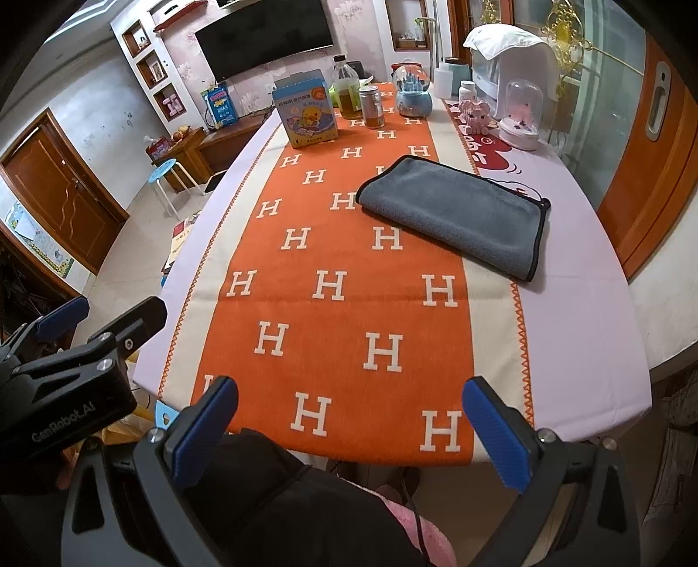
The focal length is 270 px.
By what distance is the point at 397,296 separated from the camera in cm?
34.0

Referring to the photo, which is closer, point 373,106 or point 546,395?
point 546,395

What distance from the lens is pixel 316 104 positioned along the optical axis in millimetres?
495

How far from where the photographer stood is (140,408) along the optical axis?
1.04 meters

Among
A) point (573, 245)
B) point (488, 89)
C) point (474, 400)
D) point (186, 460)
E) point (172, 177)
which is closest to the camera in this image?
point (186, 460)

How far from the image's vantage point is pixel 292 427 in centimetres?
28.3

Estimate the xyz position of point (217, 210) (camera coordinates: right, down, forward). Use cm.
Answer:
(-30.4, -20.5, 53.1)

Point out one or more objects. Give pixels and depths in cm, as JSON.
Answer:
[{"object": "grey towel", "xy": [454, 214], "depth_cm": 37.6}]

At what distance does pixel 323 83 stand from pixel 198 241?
449 millimetres

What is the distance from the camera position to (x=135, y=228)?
218.8 cm

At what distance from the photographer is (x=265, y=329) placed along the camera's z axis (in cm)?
35.3

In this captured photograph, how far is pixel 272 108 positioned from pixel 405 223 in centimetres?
234.3

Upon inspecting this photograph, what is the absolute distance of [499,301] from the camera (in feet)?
1.01

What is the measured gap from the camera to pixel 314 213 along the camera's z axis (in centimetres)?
44.9

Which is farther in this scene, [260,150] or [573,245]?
[260,150]

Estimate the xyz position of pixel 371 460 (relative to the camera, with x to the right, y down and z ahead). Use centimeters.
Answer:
(2.3, 17.7, 25.4)

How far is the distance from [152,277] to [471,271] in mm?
2190

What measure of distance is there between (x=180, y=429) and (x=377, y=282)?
12.16 inches
